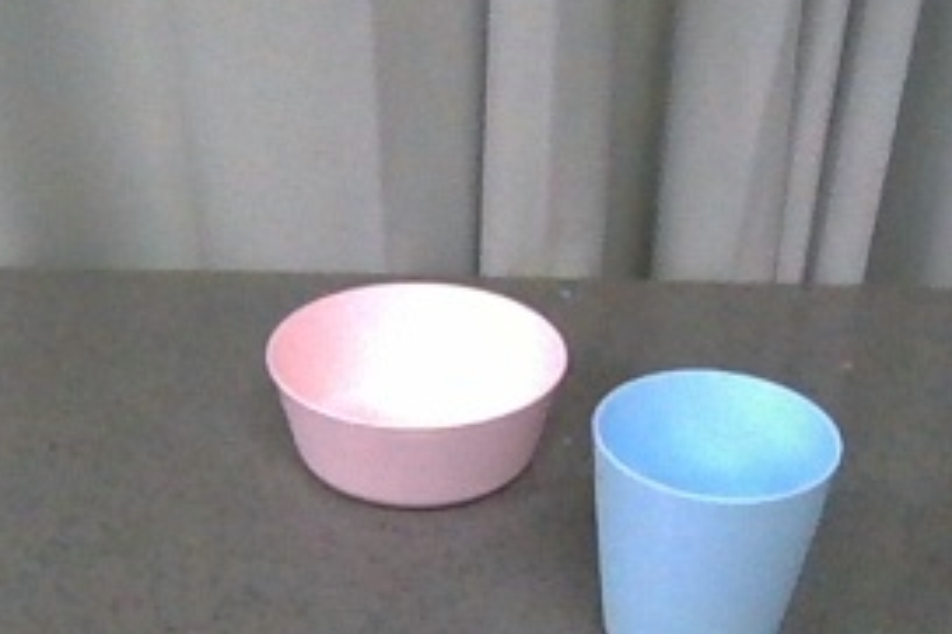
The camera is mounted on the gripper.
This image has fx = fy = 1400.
> What's the depth of the pink bowl in this frame in cm? Tell me briefly.
Looks like 62.5 centimetres.
> I'm curious how wide the pink bowl is. Measure in cm. Tell me briefly.
The pink bowl: about 11.2 centimetres.
